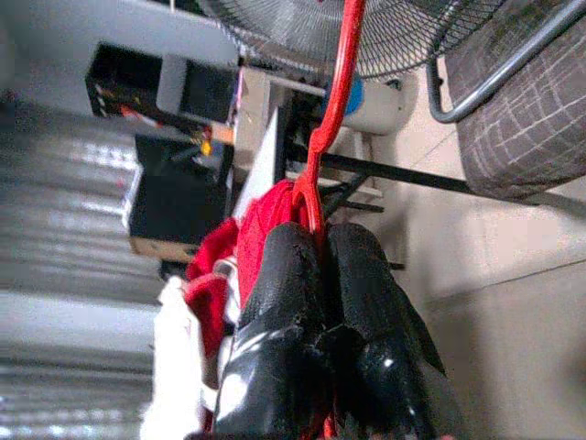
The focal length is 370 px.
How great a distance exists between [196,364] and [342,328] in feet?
1.87

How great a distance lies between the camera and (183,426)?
0.56 meters

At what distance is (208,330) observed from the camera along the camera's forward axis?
611 mm

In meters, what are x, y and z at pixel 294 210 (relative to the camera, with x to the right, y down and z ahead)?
(0.001, -0.002, 0.111)

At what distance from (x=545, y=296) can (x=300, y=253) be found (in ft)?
3.23

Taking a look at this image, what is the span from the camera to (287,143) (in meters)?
0.73

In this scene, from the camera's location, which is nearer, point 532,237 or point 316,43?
point 316,43

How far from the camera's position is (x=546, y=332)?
0.83 meters

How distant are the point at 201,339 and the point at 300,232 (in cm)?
56.7

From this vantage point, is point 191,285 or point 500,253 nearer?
point 191,285

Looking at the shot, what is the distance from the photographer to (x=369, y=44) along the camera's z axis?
0.56m

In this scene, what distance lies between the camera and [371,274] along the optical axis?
0.229ft

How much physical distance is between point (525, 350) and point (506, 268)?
0.663ft

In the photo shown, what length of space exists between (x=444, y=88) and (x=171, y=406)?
74.1 cm

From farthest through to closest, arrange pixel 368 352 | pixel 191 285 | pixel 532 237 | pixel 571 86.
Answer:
pixel 532 237 > pixel 191 285 > pixel 571 86 > pixel 368 352

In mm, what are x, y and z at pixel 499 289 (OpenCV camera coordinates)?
(552, 188, 968)

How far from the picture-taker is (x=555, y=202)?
842 mm

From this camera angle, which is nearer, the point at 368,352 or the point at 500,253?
the point at 368,352

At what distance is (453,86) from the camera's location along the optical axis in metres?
0.64

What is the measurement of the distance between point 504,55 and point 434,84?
15.6 centimetres

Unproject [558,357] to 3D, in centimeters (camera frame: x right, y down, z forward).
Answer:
(58.9, 30.5, 80.6)

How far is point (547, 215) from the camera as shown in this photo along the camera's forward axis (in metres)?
0.86

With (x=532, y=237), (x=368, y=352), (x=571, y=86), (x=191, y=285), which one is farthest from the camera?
(x=532, y=237)
